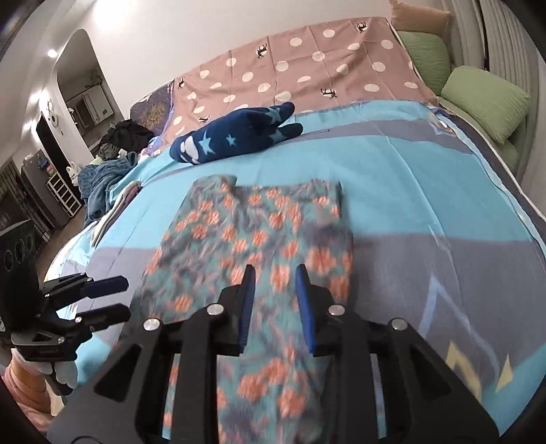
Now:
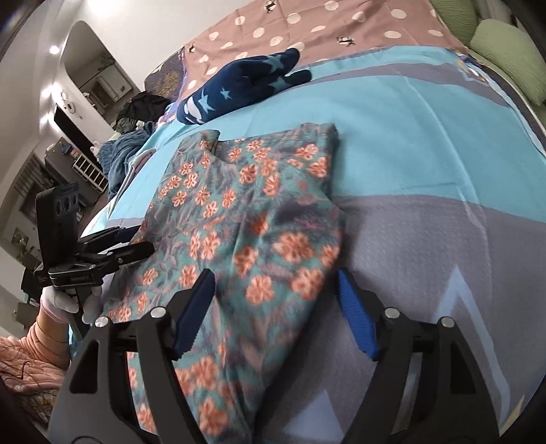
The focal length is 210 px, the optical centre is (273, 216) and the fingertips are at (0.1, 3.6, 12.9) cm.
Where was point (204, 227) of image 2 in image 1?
[245, 263]
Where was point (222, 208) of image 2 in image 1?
[253, 245]
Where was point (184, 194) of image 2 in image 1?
[204, 229]
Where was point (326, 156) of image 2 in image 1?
[337, 206]
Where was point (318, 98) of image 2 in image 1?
[317, 154]
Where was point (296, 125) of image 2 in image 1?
[304, 178]
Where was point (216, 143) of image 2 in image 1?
[234, 187]
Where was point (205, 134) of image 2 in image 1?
[224, 178]
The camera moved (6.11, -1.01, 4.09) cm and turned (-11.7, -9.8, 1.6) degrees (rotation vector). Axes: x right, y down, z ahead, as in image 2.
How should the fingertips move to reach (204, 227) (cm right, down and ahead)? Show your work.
Same point in image 1: (245, 263)
Lens distortion: small
Corrected for the turn = (245, 263) rotated by (11.7, 9.8, -1.6) degrees = (282, 219)
Disparity in x = 282 − 204 = 78 px
Pixels from centre = 282 − 273 = 9 px
Depth = (focal length × move right − pixels from centre × move ahead) / disparity = (210 × 6.11 − 9 × 4.09) / 78 = (1283.1 − 36.81) / 78 = 1246.29 / 78 = 16.0 cm
Right of the camera ≈ -5.4 cm
Down from the camera ≈ 0.9 cm
Offset = (right, down, depth) − fingertips = (-5.4, 0.9, 16.0) − (0.1, 3.6, 12.9) = (-5.5, -2.7, 3.1) cm
Would the fingertips close on that exact spot? no
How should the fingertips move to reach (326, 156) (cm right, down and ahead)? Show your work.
Same point in image 1: (337, 206)
Lens distortion: small
Corrected for the turn = (337, 206) rotated by (11.7, 9.8, -1.6) degrees = (381, 157)
Disparity in x = 381 − 326 = 55 px
Pixels from centre = 381 − 273 = 108 px
Depth = (focal length × move right − pixels from centre × move ahead) / disparity = (210 × 6.11 − 108 × 4.09) / 55 = (1283.1 − 441.72) / 55 = 841.38 / 55 = 15.3 cm
Right of the camera ≈ 4.0 cm
Down from the camera ≈ -4.5 cm
Offset = (right, down, depth) − fingertips = (4.0, -4.5, 15.3) − (0.1, 3.6, 12.9) = (3.9, -8.1, 2.4) cm
Would the fingertips close on that exact spot? no
